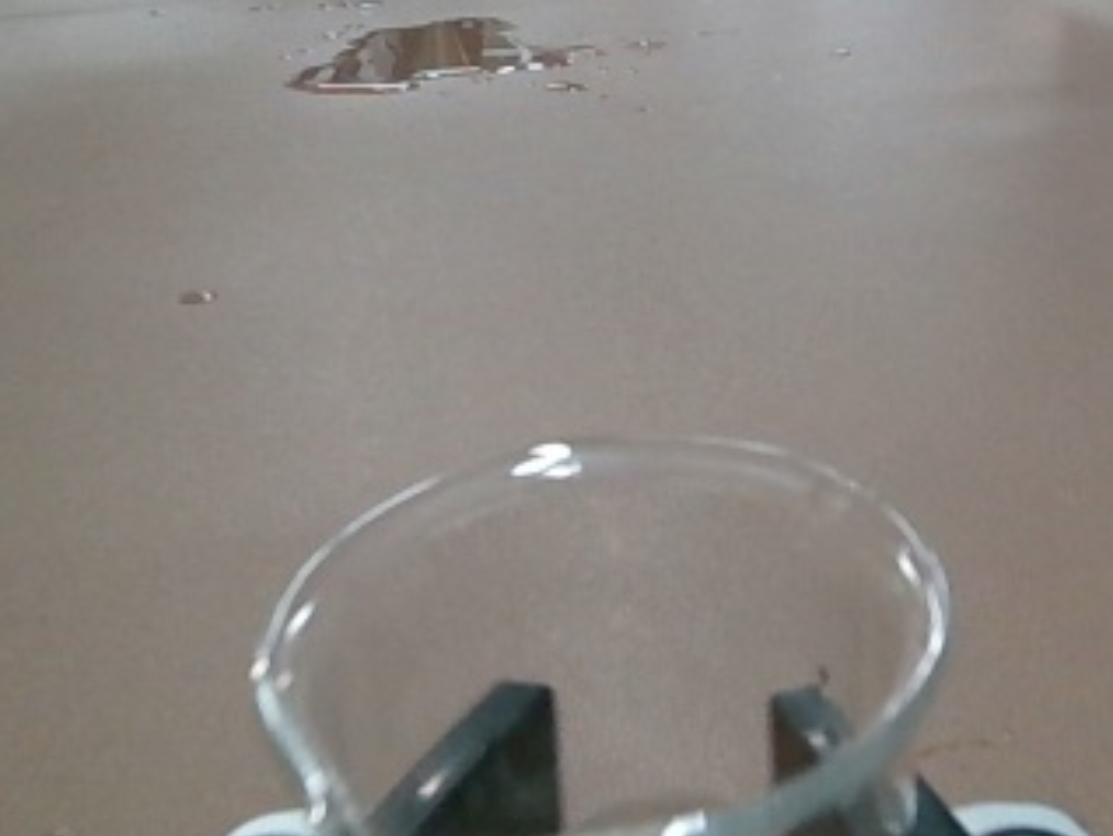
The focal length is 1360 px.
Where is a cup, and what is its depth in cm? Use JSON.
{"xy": [593, 697], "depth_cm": 16.3}
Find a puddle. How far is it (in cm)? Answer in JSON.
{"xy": [383, 61], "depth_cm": 61.0}
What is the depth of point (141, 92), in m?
0.56
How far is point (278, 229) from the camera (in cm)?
38.2
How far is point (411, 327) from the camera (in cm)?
31.0
